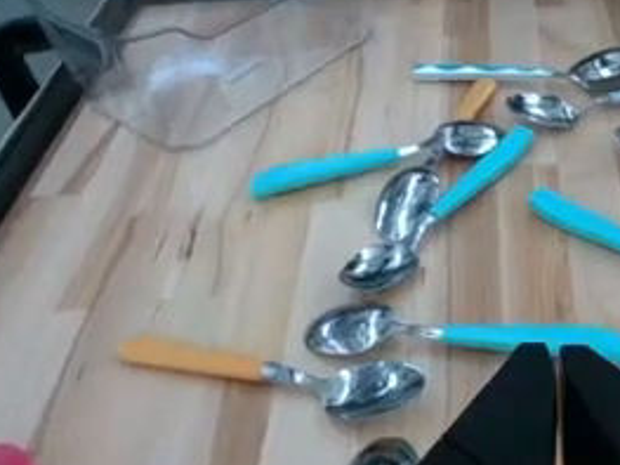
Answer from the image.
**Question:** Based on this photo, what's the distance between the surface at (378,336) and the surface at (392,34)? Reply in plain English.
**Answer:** Approximately 36.1 cm.

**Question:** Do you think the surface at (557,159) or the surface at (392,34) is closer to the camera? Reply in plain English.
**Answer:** The surface at (557,159), I think.

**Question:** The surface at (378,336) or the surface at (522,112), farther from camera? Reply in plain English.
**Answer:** The surface at (522,112), by depth.

